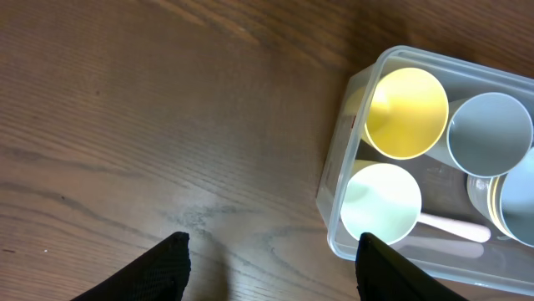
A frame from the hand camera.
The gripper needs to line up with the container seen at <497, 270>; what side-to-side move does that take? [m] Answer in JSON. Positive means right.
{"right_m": 0.250}
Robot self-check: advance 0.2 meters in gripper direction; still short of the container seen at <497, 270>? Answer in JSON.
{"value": false}
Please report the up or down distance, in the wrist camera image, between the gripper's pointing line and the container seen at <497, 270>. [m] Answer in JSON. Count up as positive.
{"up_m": -0.175}
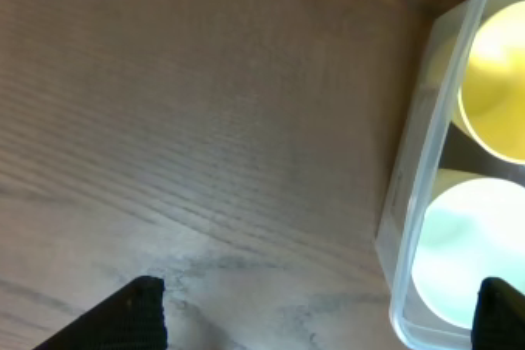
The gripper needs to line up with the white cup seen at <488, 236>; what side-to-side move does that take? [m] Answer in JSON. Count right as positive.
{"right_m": 0.088}
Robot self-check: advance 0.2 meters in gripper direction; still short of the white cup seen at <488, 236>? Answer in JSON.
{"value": false}
